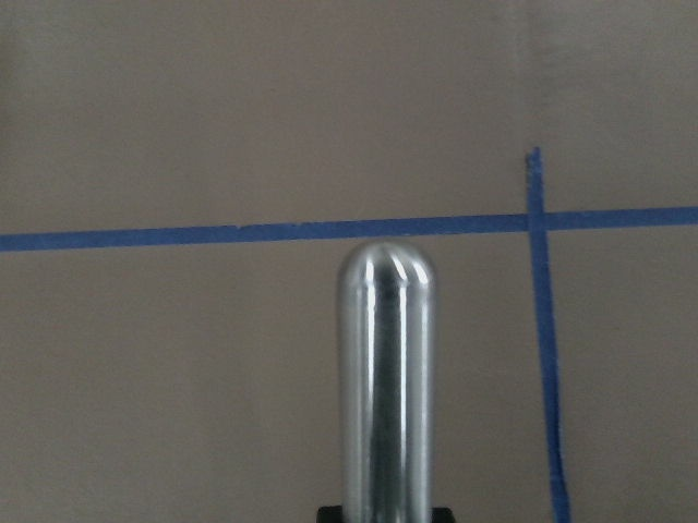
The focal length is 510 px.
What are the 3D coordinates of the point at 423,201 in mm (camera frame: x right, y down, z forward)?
(40, -35, 276)

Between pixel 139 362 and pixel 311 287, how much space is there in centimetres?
11.2

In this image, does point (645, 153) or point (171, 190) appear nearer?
point (645, 153)

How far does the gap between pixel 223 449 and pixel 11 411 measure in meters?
0.14

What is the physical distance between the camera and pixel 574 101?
267mm

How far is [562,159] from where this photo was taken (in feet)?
0.88

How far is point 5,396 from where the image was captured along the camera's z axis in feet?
1.01

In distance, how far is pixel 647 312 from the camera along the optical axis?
0.849 ft

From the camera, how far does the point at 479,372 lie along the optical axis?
26.9cm

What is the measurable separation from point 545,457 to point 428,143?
0.18 m

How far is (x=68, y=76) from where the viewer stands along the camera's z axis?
1.015ft

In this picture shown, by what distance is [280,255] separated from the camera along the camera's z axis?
28.6cm

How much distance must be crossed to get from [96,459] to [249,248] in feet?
0.51

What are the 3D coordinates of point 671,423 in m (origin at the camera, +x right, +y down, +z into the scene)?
(0.163, 0.080, 0.255)

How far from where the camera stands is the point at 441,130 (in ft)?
0.91

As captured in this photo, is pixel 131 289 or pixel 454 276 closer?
pixel 454 276

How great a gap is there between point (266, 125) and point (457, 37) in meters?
0.12

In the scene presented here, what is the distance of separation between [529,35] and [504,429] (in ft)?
0.69

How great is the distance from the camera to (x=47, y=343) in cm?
30.6

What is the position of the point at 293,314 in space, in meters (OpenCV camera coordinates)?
(-0.031, 0.028, 0.284)
